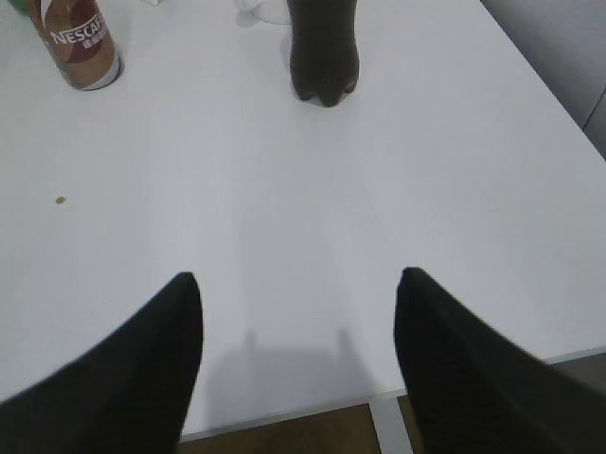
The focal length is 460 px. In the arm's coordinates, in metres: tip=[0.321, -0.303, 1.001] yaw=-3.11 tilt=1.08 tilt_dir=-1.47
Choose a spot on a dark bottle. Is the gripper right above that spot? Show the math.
Dark bottle: at (322, 48)
Spot straight below the gripper: (335, 442)
Error right in the image ≈ 0.008 m (measured parallel to the ground, though from here the point appears left of the landing spot)
Error up in the image ≈ 0.259 m
Image right, in the arm's axes = (cos(yaw), sin(yaw)) = (cos(-3.11), sin(-3.11)) = (-1.000, -0.032)
Image up, in the arm's axes = (-sin(yaw), cos(yaw)) = (0.032, -1.000)
Move = error right * image right + error up * image up = 0.008 * (-1.000, -0.032) + 0.259 * (0.032, -1.000) = (0.000, -0.259) m
Target = tip + move = (0.321, -0.303) + (0.000, -0.259) = (0.321, -0.562) m
Length of the move = sqrt(0.000^2 + (-0.259)^2) = 0.259 m
Lined up (within 0.02 m)? 0.259 >= 0.02, so no
